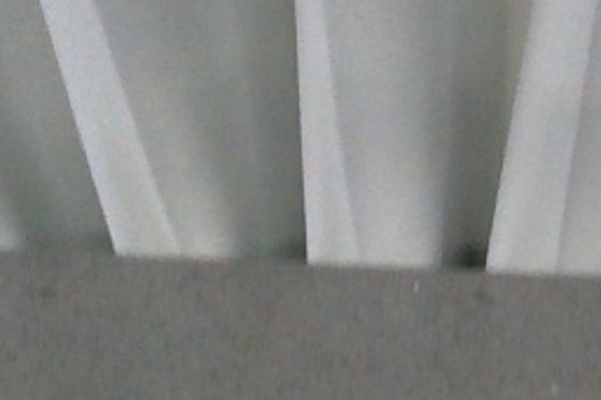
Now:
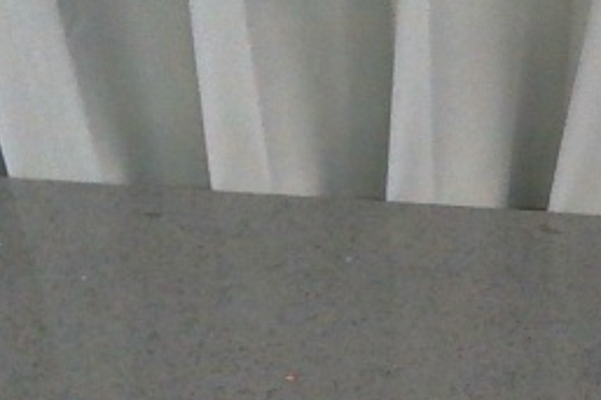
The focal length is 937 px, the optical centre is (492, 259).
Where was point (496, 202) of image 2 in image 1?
[429, 261]
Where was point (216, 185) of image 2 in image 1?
[119, 255]
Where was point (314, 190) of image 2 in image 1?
[227, 254]
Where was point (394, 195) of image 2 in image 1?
[314, 257]
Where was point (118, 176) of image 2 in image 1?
[8, 237]
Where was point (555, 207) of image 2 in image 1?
[493, 268]
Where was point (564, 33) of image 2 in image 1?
[495, 83]
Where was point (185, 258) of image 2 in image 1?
[79, 351]
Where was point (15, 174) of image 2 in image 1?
out of view
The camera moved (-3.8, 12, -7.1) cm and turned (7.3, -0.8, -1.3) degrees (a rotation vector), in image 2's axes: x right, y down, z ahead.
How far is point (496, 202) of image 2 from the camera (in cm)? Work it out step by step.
Match in image 1: (429, 261)
Lens distortion: small
Corrected for the turn = (429, 261) rotated by (-7.3, 0.8, 1.3) degrees = (440, 380)
Disparity in y = 380 − 202 = 178 px
Pixels from centre = 380 − 259 = 121 px
Depth = (focal length × move down − pixels from centre × move ahead) ÷ disparity = (937 × 12 − 121 × (-7.1)) ÷ 178 = (11244 − (-859.1)) ÷ 178 = 12103.1 ÷ 178 = 68.0 cm
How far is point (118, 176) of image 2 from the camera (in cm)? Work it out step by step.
Match in image 1: (8, 237)
Lens distortion: small
Corrected for the turn = (8, 237) rotated by (-7.3, 0.8, 1.3) degrees = (22, 346)
Disparity in y = 346 − 176 = 170 px
Pixels from centre = 346 − 259 = 87 px
Depth = (focal length × move down − pixels from centre × move ahead) ÷ disparity = (937 × 12 − 87 × (-7.1)) ÷ 170 = (11244 − (-617.7)) ÷ 170 = 11861.7 ÷ 170 = 69.8 cm
